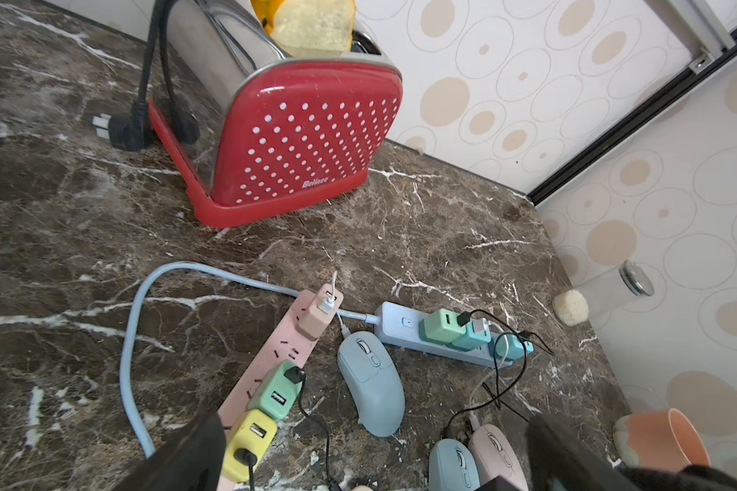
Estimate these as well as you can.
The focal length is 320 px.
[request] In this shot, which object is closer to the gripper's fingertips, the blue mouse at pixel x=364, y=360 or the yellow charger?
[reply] The yellow charger.
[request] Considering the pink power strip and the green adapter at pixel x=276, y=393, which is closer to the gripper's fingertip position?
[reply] The green adapter.
